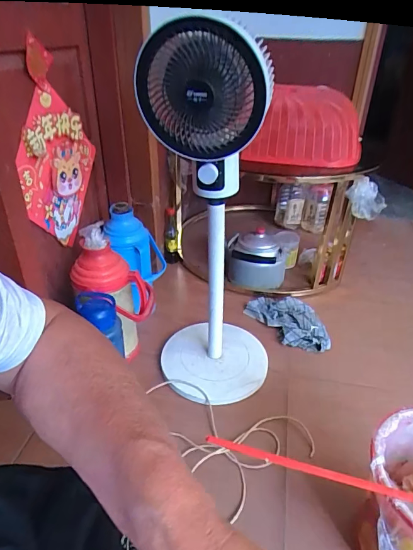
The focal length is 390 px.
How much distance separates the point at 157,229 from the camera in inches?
53.26

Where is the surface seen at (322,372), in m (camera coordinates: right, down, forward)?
(0.326, 0.275, 1.089)

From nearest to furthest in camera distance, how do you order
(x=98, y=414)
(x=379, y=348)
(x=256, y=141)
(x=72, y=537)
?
(x=98, y=414)
(x=72, y=537)
(x=379, y=348)
(x=256, y=141)

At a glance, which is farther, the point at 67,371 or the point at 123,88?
the point at 123,88

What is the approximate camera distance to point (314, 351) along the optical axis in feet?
3.77

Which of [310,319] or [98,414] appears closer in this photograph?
[98,414]

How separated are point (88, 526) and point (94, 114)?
1033 millimetres

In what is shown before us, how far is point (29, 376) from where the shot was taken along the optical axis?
0.30 meters

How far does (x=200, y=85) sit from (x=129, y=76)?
537 mm

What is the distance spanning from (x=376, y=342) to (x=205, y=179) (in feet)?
2.47

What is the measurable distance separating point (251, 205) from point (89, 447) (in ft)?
5.65

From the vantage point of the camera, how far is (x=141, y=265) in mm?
1145

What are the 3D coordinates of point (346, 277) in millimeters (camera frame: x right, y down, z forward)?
(519, 11, 1437)

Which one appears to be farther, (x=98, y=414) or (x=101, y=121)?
(x=101, y=121)

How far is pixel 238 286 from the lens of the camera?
140.2 centimetres

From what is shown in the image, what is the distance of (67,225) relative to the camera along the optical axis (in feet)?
3.46

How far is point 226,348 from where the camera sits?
1114 millimetres

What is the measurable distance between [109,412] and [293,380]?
2.933ft

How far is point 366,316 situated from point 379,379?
0.820 feet

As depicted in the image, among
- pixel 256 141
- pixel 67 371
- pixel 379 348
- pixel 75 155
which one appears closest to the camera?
pixel 67 371

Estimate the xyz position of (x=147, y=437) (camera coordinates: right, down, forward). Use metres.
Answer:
(-0.036, 0.099, 0.236)

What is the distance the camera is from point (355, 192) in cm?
119.3

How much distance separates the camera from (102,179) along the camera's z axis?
1192mm
